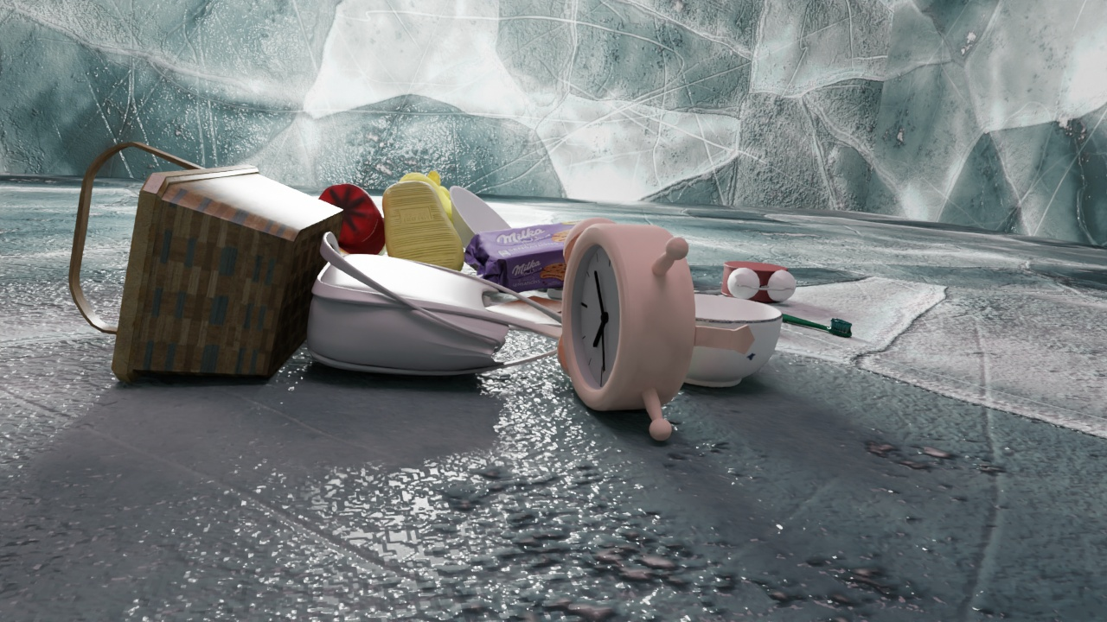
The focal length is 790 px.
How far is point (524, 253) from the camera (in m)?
0.957
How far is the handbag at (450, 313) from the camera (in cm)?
67.1
